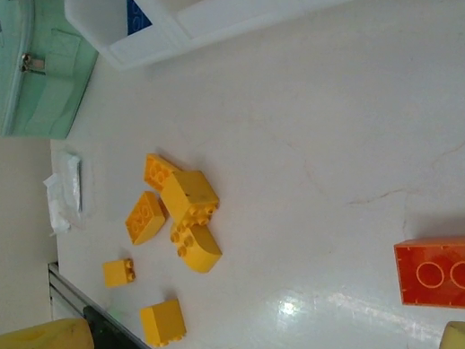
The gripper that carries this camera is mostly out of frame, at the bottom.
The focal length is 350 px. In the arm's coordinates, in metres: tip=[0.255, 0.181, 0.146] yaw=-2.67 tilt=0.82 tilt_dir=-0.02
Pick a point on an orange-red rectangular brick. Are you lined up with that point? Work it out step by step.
Orange-red rectangular brick: pixel (456, 274)
Going straight down, the gripper lands at: (423, 260)
Gap right in the picture ≈ 0.015 m
Gap up in the picture ≈ -0.004 m
Picture right, in the arm's axes = (cos(yaw), sin(yaw)) = (cos(-2.67), sin(-2.67)) = (-0.891, -0.454)
Picture up, in the arm's axes = (-sin(yaw), cos(yaw)) = (0.454, -0.891)
Move = gap right × picture right + gap up × picture up = 0.015 × (-0.891, -0.454) + (-0.004) × (0.454, -0.891) = (-0.015, -0.003) m
Target = tip + move = (0.255, 0.181) + (-0.015, -0.003) = (0.240, 0.178) m
Distance to move = √((-0.015)² + (-0.003)²) = 0.015 m
Lined up (within 0.02 m)? 0.015 < 0.02, so yes
